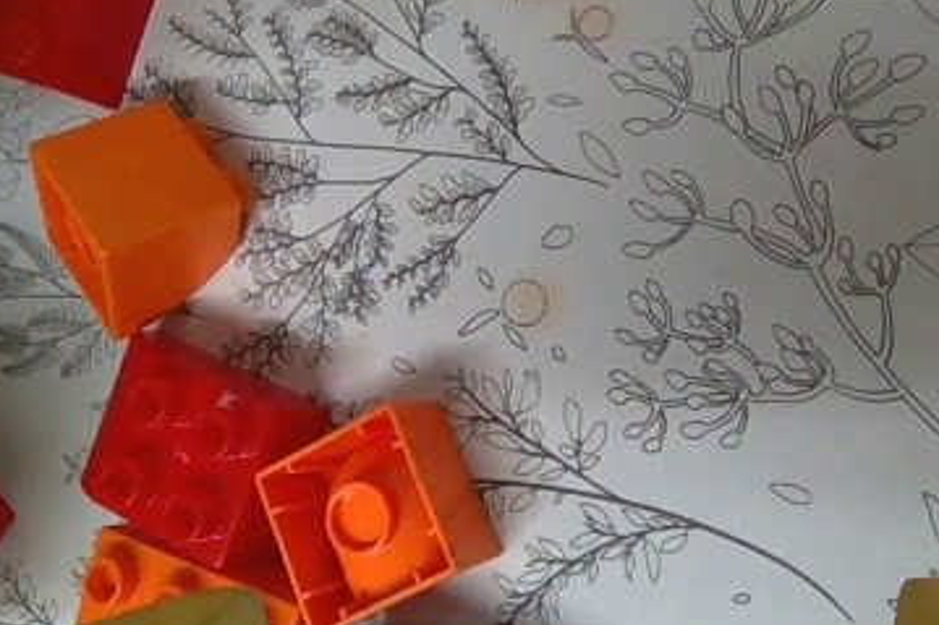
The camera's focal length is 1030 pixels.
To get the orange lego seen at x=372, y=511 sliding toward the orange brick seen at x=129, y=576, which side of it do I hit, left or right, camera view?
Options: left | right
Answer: right
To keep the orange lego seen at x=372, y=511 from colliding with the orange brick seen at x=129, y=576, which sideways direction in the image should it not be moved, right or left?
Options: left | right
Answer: left
